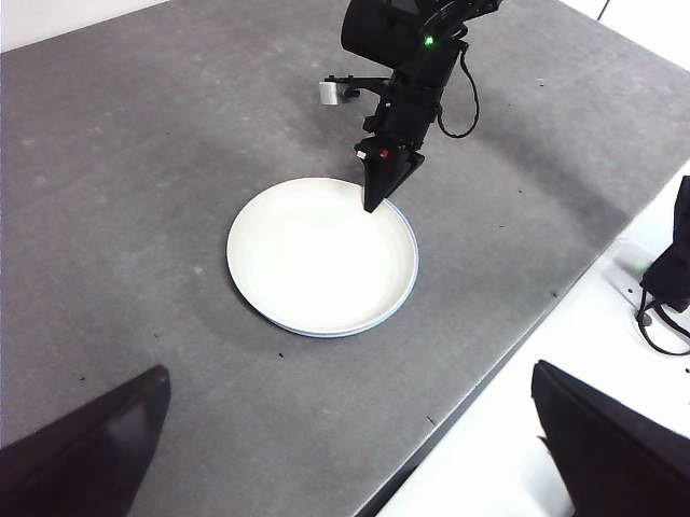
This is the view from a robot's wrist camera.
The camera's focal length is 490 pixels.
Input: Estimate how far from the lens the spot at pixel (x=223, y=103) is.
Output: About 69.9 centimeters from the camera.
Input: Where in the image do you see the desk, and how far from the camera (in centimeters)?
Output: (x=130, y=215), 56.8 centimeters
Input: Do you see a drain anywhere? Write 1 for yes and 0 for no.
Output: 0
